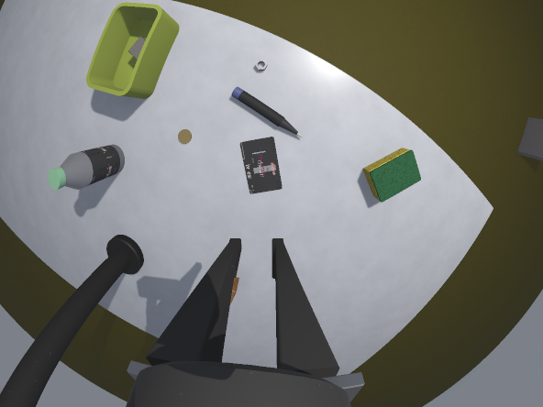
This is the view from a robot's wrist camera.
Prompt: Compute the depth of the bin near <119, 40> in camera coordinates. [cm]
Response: 26.0 cm.

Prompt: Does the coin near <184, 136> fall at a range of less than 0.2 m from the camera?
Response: No.

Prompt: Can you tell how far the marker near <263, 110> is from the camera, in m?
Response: 0.317 m.

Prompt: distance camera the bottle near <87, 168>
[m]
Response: 0.258 m.

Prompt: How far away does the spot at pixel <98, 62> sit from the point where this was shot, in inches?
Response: 9.6 in.

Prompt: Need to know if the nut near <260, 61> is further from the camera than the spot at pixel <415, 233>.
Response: No.

